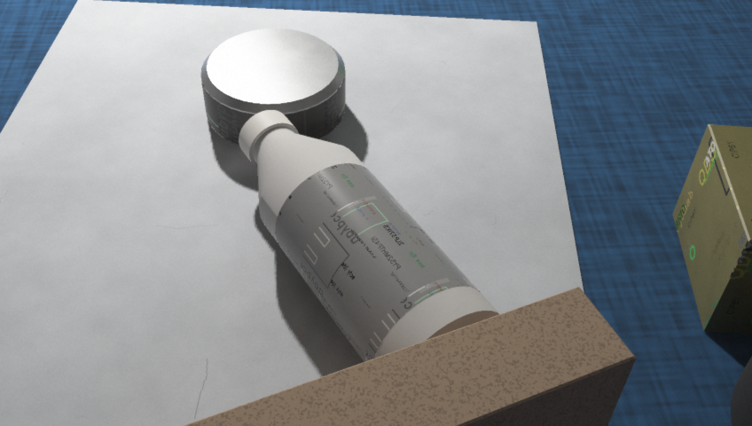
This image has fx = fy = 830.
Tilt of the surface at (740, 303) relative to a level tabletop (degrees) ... 90
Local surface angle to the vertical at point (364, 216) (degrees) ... 87
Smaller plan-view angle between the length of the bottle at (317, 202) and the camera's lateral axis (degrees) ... 58
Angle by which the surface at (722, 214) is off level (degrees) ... 90
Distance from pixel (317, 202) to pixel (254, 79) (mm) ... 130
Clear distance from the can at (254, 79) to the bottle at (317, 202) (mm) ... 8
